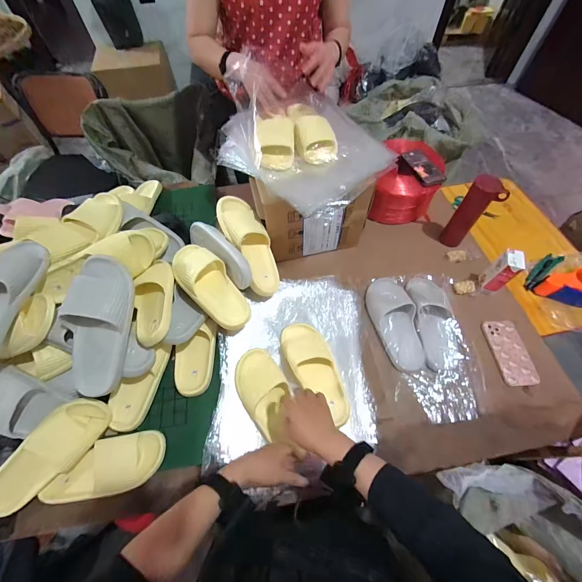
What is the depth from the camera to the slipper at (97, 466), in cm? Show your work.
Edge pixels: (43, 488), (159, 466)
Actual span across the view ~ 24.1 cm
Span in pixels = sqrt((159 - 43)**2 + (488 - 466)**2) = 118 px
Focal length ~ 290 px
Depth = focal length * actual span / span in pixels = 290 * 24.1 / 118 = 59.2 cm
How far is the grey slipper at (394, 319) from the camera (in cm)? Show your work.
Edge pixels: (377, 279), (419, 370)
Actual span across the view ~ 25.7 cm
Span in pixels = sqrt((419 - 377)**2 + (370 - 279)**2) = 100 px
Depth = focal length * actual span / span in pixels = 290 * 25.7 / 100 = 74.5 cm
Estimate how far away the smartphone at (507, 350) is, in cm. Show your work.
Edge pixels: (496, 321), (525, 387)
Actual span across the view ~ 17.9 cm
Span in pixels = sqrt((525 - 496)**2 + (387 - 321)**2) = 72 px
Depth = focal length * actual span / span in pixels = 290 * 17.9 / 72 = 72.1 cm
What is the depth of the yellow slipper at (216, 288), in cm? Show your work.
Edge pixels: (179, 250), (246, 323)
Actual span across the view ~ 23.9 cm
Span in pixels = sqrt((246 - 179)**2 + (323 - 250)**2) = 99 px
Depth = focal length * actual span / span in pixels = 290 * 23.9 / 99 = 70.0 cm
